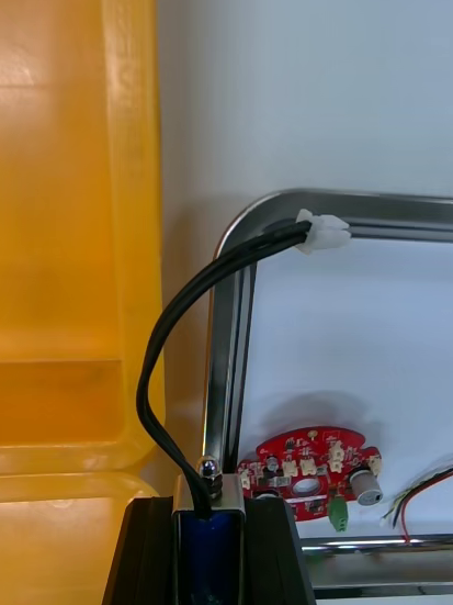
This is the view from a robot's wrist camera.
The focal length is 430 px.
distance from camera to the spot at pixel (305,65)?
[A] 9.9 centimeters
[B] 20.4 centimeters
[B] 20.4 centimeters
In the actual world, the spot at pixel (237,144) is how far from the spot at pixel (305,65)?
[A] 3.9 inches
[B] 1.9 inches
[B] 1.9 inches
